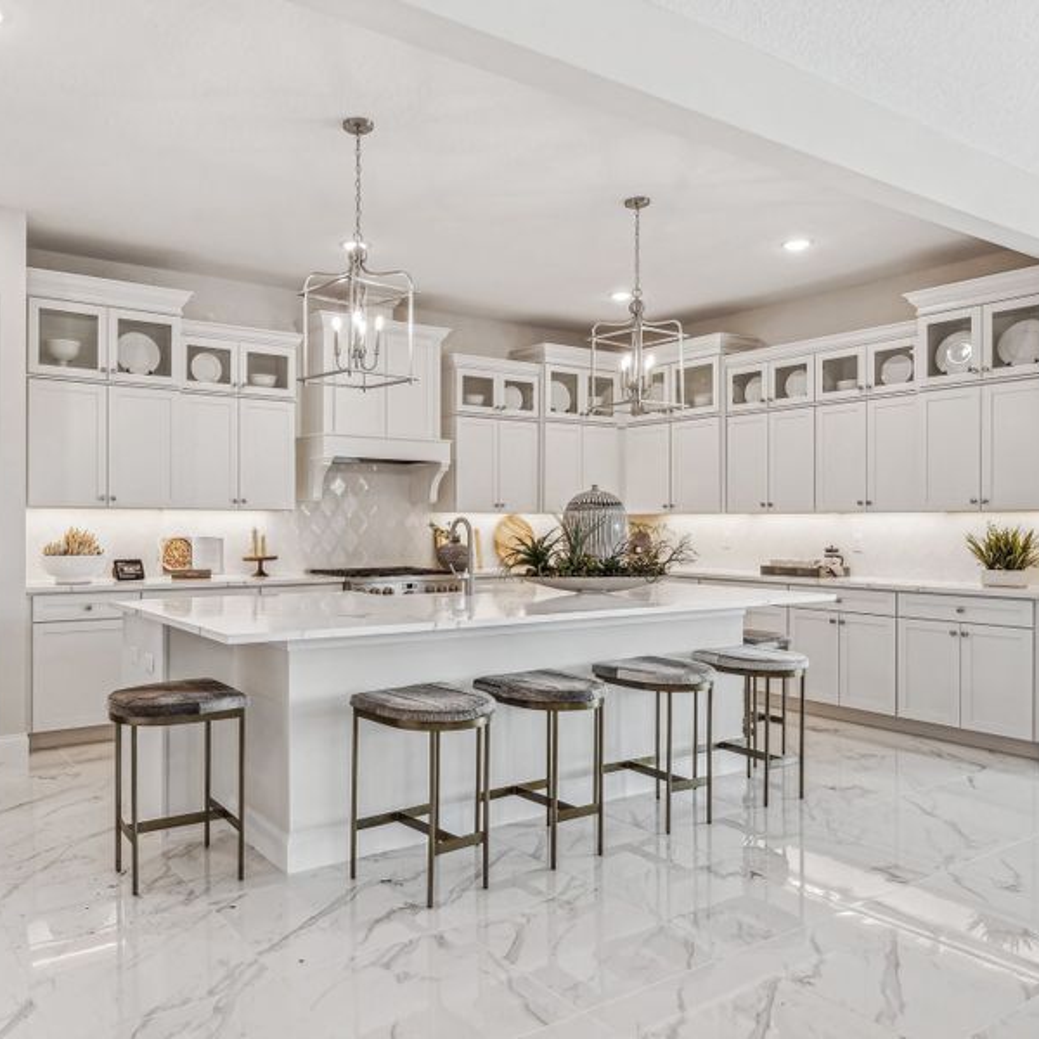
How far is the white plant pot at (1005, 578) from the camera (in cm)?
507.8
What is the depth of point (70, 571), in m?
5.078
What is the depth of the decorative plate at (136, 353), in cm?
546.5
